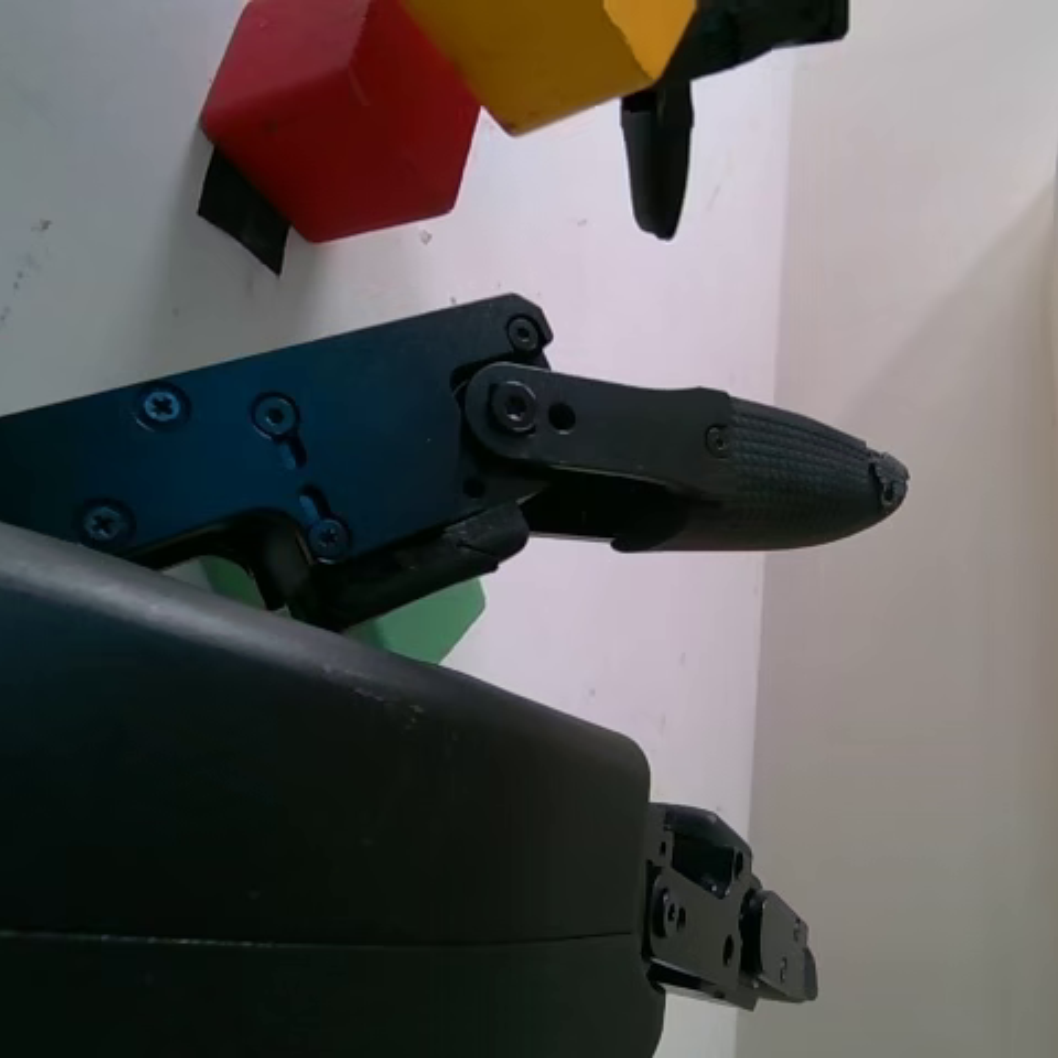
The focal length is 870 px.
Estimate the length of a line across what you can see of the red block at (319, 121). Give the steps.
Physical size ≈ 7.0 cm
Opposite edges: (201, 121), (474, 121)
Apparent size = 474 - 201 = 273 px
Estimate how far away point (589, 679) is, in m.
0.42
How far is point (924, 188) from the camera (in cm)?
89.1
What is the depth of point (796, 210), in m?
0.93
